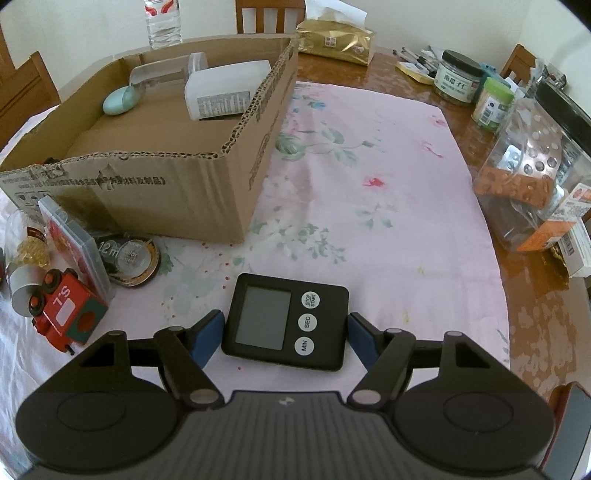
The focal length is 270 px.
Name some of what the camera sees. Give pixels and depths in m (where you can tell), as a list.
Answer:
- clear container [532,177]
- round disc [133,258]: 0.169 m
- black digital timer [288,295]: 0.143 m

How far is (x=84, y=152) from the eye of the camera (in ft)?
0.741

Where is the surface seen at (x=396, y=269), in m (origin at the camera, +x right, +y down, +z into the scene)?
(0.075, 0.011, 0.180)

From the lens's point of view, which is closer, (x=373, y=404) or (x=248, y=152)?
(x=373, y=404)

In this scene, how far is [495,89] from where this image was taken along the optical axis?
24.7 cm

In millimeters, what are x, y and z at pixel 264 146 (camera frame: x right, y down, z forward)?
(-17, -77, 188)

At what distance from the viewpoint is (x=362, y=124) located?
267 mm

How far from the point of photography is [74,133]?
0.231 meters

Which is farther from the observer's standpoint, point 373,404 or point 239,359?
point 239,359

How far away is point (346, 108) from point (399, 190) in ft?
0.442

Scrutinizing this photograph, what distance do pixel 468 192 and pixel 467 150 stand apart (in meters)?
0.085

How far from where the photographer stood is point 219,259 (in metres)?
0.181

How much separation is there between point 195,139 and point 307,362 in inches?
7.96

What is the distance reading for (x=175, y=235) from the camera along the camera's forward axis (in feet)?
0.576

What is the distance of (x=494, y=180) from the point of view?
205 millimetres

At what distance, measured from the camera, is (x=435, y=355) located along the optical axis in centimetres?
8.0

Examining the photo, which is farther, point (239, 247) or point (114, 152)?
point (239, 247)

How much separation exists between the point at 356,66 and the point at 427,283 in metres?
0.385
